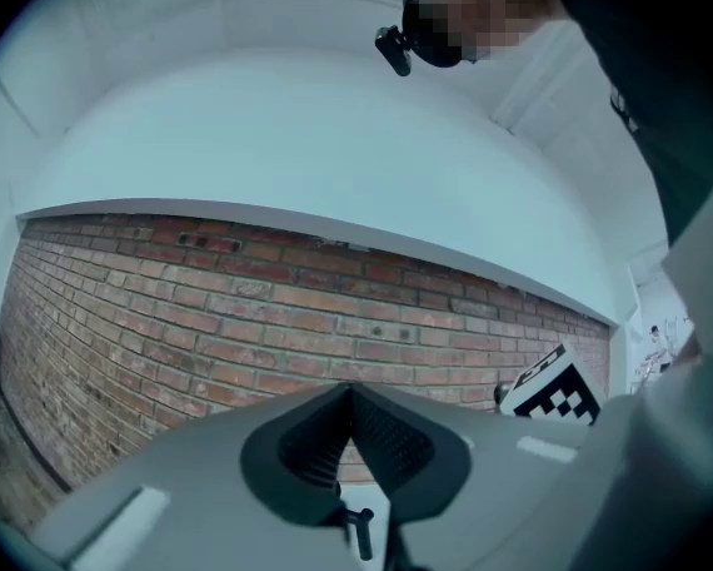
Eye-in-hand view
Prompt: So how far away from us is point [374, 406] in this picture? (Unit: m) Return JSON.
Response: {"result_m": 0.080}

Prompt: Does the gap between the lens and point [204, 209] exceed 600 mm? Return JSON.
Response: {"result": false}

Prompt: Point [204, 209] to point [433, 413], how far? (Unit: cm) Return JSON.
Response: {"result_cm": 60.1}

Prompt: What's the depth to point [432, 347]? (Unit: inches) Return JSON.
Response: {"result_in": 20.5}

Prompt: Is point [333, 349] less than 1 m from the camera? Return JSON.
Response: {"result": true}

